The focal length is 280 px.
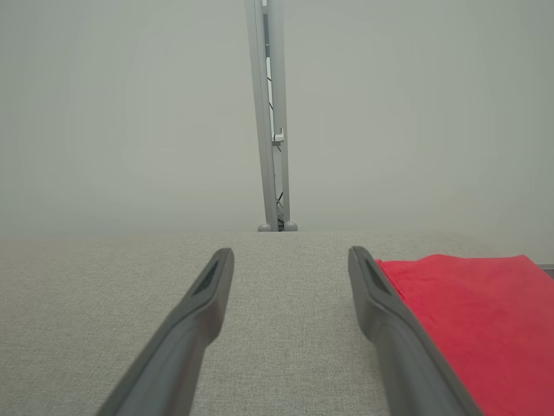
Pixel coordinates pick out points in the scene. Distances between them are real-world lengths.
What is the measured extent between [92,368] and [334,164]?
0.653 meters

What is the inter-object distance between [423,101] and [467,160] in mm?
198

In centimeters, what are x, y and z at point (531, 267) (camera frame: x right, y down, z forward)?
(27.9, 6.4, 29.1)

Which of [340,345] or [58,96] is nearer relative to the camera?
[340,345]

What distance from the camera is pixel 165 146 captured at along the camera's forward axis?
76.3 centimetres

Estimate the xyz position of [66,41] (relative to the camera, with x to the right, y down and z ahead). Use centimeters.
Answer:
(-48.9, -38.5, 68.5)

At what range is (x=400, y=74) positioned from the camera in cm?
67.1

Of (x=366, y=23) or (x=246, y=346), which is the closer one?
(x=246, y=346)

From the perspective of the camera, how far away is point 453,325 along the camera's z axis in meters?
0.221

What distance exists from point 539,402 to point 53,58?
39.78 inches

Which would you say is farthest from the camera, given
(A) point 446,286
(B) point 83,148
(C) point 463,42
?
(B) point 83,148

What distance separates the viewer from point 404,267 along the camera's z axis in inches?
10.82

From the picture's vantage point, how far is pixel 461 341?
211 mm

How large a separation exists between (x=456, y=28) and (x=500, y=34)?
0.335 feet

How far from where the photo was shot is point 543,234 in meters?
0.784

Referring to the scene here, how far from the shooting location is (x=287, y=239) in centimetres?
47.9

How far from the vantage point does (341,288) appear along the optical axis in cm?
35.0

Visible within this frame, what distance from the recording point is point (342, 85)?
0.691 meters

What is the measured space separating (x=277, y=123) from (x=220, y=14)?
260mm

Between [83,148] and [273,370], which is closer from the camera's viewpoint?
[273,370]

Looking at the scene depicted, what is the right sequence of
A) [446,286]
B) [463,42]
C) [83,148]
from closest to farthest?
1. [446,286]
2. [463,42]
3. [83,148]

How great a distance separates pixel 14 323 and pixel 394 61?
2.688 feet

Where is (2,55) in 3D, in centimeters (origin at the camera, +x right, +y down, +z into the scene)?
(-66.1, -36.5, 69.6)
